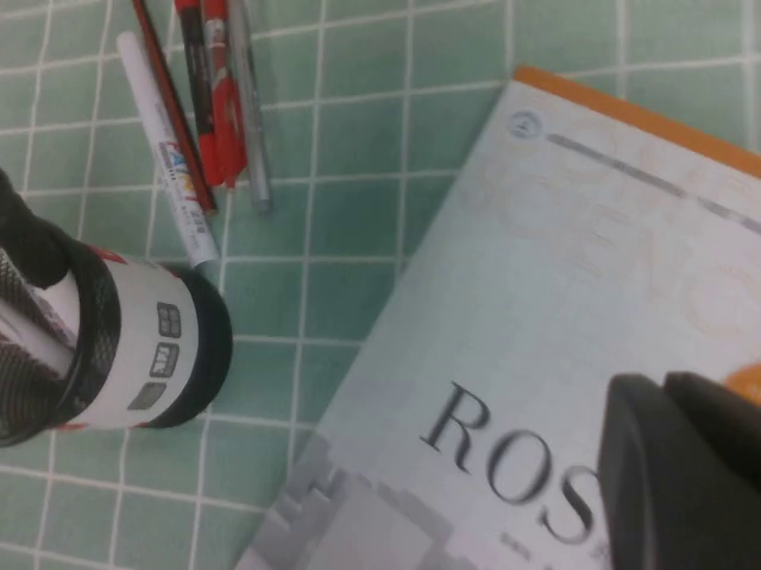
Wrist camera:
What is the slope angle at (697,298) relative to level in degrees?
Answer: 1
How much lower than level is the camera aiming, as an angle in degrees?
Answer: 65
